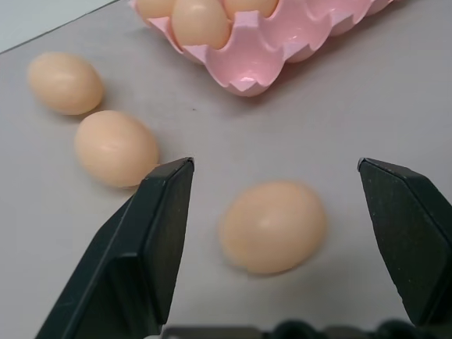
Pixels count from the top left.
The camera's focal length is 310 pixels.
Operator: Is the tan-orange egg at (274,226) more than 4.5 in wide, edge to edge?
Robot: no
Operator: I'm trying to tell which is farther from the camera, the tan-orange egg at (274,226) or the pale-pink egg carton.
Robot: pale-pink egg carton
Operator: Quick check: how far is the pale-pink egg carton at (261,44) from the tan-orange egg at (274,226), in inches?
Robot: 4.8
